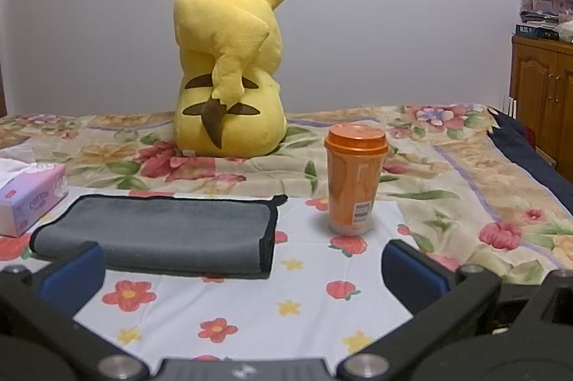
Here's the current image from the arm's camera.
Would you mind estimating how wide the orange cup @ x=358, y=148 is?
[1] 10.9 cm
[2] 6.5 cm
[2] 6.5 cm
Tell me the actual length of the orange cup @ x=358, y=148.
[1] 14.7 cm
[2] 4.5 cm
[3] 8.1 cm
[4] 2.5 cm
[1] 14.7 cm
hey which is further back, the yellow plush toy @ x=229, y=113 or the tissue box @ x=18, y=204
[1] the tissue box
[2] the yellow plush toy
[2] the yellow plush toy
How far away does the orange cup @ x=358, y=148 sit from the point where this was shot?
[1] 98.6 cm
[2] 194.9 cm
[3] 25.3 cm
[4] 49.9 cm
[4] 49.9 cm
